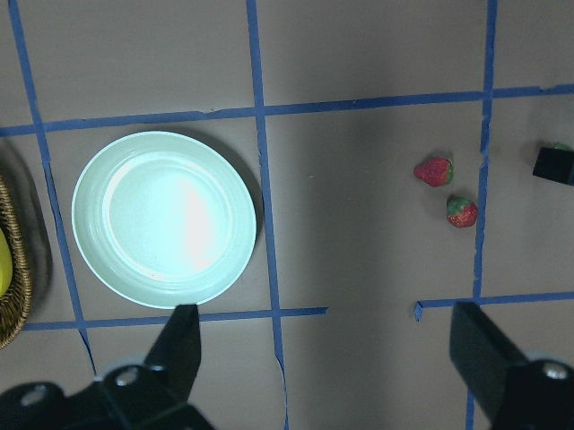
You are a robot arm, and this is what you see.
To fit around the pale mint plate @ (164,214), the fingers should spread 7.7 inches.
